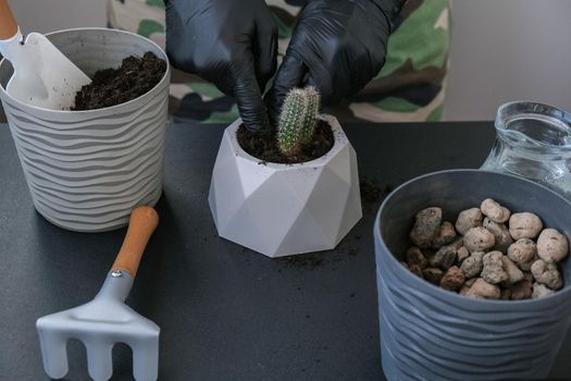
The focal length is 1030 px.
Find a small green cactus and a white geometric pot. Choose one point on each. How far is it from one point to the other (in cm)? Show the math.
Small green cactus: at (298, 120), depth ≈ 81.8 cm
White geometric pot: at (285, 197), depth ≈ 82.5 cm
Offset in the image plane ≈ 6.2 cm
Depth offset = 82.5 − 81.8 = 0.7 cm
Total distance = √(offset in the image plane² + depth offset²) = √(6.2² + 0.7²) = 6.2 cm
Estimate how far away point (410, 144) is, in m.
0.994
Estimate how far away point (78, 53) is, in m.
0.912
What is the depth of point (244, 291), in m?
0.825
